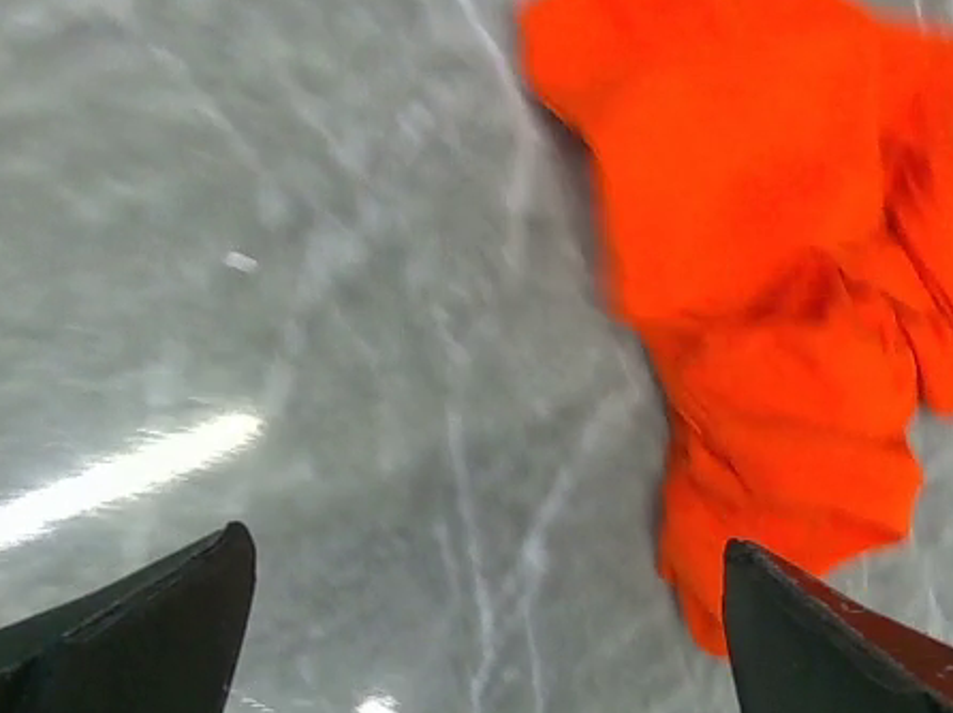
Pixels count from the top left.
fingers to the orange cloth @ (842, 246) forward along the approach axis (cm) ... 23.3
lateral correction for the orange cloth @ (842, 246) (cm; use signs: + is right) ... 15.0
